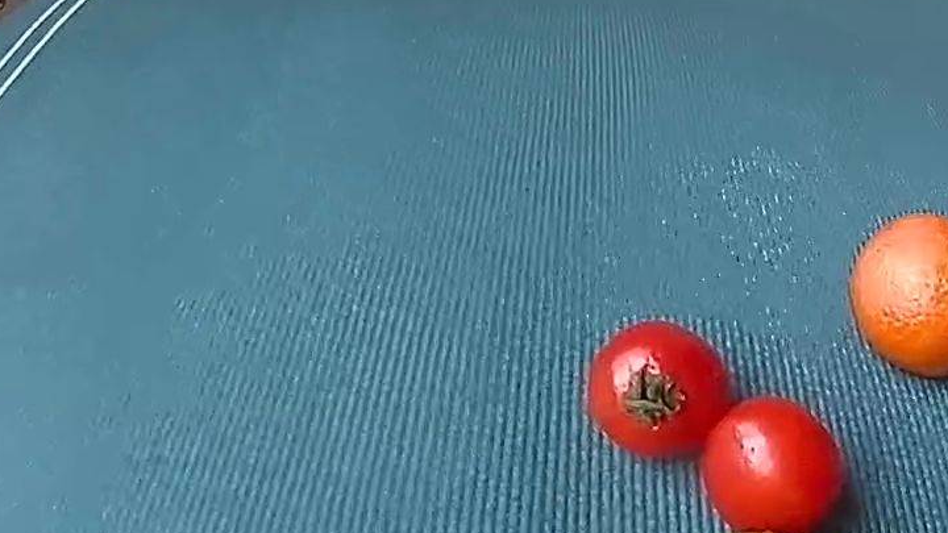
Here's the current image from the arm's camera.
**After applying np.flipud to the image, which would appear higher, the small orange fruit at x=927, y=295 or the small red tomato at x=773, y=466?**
The small red tomato.

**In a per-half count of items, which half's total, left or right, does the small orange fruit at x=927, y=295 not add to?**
Left.

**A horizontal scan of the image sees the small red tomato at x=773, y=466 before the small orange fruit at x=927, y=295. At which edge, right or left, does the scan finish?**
Right.

